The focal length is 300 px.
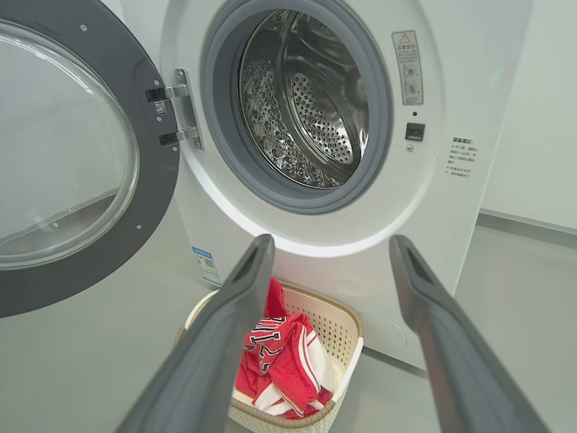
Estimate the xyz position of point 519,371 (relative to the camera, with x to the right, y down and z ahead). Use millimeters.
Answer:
(453, 308, 530)

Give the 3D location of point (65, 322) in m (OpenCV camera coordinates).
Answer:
(-0.527, 0.251, 0.740)

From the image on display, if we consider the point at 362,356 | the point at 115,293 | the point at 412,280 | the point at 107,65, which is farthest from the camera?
the point at 115,293

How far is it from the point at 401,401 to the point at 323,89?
699 mm

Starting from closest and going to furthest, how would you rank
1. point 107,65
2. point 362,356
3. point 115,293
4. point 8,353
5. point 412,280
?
point 412,280
point 107,65
point 362,356
point 8,353
point 115,293

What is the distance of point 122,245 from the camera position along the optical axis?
0.50 metres

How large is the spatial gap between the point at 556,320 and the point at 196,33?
3.079 ft

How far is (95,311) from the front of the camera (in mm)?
766

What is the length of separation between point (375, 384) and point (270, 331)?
233mm

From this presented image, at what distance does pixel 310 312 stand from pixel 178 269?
0.47 m

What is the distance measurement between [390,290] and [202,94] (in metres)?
0.44

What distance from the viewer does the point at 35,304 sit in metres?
0.43

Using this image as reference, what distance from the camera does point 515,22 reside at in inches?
9.46

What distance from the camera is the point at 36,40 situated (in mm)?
338

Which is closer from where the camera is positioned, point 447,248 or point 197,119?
point 447,248

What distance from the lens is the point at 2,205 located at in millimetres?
345

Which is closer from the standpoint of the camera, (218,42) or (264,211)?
(218,42)

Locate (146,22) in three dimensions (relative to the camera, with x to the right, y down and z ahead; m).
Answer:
(-0.217, -0.298, 0.467)

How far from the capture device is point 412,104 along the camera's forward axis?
336mm

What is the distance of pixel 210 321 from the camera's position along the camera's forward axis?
2.72 inches

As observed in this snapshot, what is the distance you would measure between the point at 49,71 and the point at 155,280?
60.7 cm

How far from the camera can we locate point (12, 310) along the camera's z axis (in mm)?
416

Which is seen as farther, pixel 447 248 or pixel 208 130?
pixel 208 130
